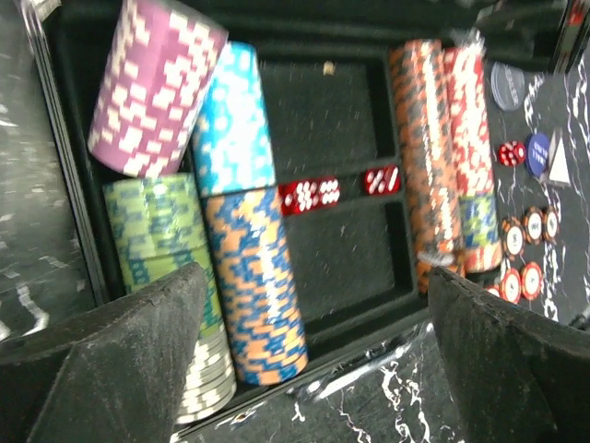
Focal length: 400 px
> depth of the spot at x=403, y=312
10.8 inches
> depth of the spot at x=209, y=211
7.7 inches
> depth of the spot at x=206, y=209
7.8 inches
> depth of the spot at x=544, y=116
16.4 inches
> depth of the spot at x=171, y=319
4.6 inches
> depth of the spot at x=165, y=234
7.1 inches
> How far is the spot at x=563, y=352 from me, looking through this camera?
2.6 inches
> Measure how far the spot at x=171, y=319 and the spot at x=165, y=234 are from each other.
2.7 inches
